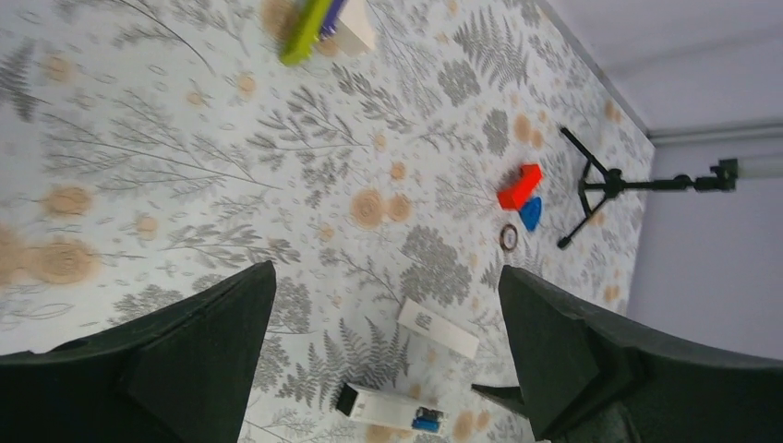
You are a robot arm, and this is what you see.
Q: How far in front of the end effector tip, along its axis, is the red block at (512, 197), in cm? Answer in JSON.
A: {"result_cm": 27.7}
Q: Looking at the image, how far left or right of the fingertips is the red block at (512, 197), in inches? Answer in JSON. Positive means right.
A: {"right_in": 6.2}
